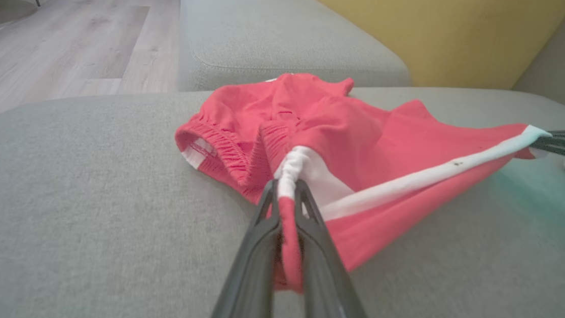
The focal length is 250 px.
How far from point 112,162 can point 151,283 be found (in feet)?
0.388

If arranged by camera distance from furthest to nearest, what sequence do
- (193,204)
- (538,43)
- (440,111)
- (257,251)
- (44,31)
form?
(44,31) → (538,43) → (440,111) → (193,204) → (257,251)

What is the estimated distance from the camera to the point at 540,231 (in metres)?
0.207

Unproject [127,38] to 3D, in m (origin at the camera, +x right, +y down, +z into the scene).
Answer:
(-0.814, -0.632, 1.256)

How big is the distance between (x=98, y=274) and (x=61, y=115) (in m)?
0.202

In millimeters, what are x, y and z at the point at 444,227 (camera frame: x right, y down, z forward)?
(129, 55, 196)

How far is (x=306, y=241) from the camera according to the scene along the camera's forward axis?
7.3cm

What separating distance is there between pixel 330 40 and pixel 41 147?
56.2 cm

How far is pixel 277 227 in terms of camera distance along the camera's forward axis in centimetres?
7.6

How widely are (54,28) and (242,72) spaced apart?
4.844 ft

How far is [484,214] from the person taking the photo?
21.1cm

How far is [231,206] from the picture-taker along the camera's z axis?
189 mm

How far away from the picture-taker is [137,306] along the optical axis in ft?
0.452

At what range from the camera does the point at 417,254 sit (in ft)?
0.582

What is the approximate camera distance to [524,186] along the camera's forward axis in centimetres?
24.5

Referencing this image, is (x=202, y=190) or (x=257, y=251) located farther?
(x=202, y=190)

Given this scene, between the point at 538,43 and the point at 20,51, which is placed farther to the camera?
the point at 20,51

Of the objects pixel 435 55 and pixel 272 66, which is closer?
pixel 272 66

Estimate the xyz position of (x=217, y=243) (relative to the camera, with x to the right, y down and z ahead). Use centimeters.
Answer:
(-4.3, 5.6, 16.7)

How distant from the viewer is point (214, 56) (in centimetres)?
47.2

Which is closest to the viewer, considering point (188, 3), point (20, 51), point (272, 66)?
point (272, 66)

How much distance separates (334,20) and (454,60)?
34.3cm

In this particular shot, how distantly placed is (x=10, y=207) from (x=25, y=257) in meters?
0.052
